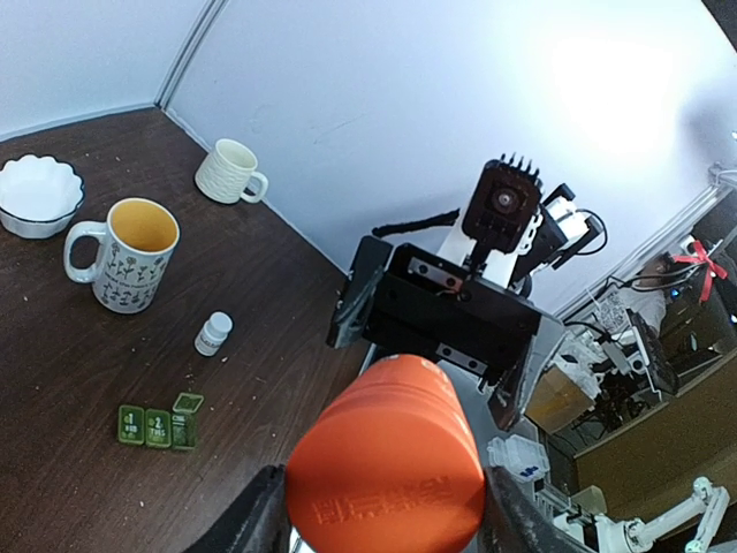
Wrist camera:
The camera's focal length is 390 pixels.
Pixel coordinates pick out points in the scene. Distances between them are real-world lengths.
the spot at (x=160, y=269) to the spot at (x=180, y=128) dist: 51 cm
the spot at (x=172, y=227) to the spot at (x=502, y=506) dist: 44 cm
the spot at (x=435, y=59) to the spot at (x=422, y=309) dist: 59 cm
